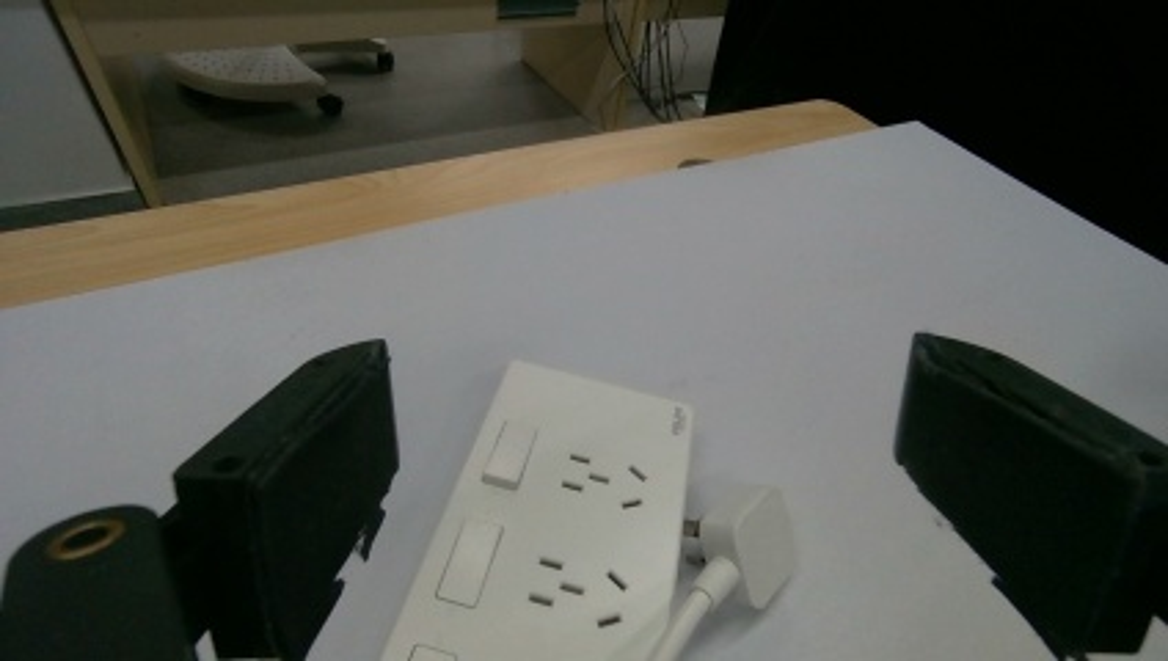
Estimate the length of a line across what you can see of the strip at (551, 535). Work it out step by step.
Actual size ≈ 8.5 cm
Edges: (447, 509), (677, 567)
Size in the image = √((677 - 447)² + (567 - 509)²) = 237 px
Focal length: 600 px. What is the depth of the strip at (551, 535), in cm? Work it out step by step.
Distance from the camera = focal length · actual size / size in the image = 600 · 8.5 / 237 = 21.5 cm
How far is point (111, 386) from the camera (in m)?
0.261
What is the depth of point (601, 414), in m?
0.255
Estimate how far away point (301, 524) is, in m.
0.067
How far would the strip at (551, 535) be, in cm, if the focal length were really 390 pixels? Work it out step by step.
Distance from the camera = focal length · actual size / size in the image = 390 · 8.5 / 237 = 14.0 cm
